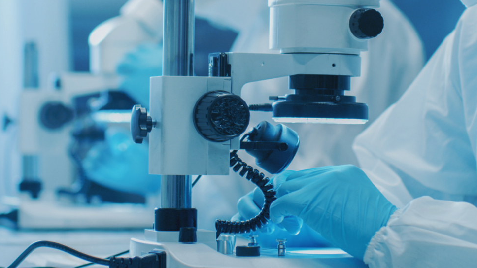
Prompt: Range to the white microscope at (315, 77)?
Response: The distance from the camera to the white microscope at (315, 77) is 0.980 metres.

Prompt: Report the point-to-point distance between the blue latex glove at (332, 205) and the microscope stand at (231, 260).
Response: Going straight from the blue latex glove at (332, 205) to the microscope stand at (231, 260) covers 0.127 metres.

Prompt: From the camera, how far is the microscope stand at (231, 260)?
Response: From the viewpoint of this photo, the microscope stand at (231, 260) is 0.940 metres away.

Prompt: Can you tell how far the chrome cylinder at (177, 67) is from the camera?
Response: From the lens, the chrome cylinder at (177, 67) is about 0.984 metres away.

Prompt: Camera distance of the blue latex glove at (332, 205)?
Response: In camera coordinates, the blue latex glove at (332, 205) has a depth of 0.998 metres.

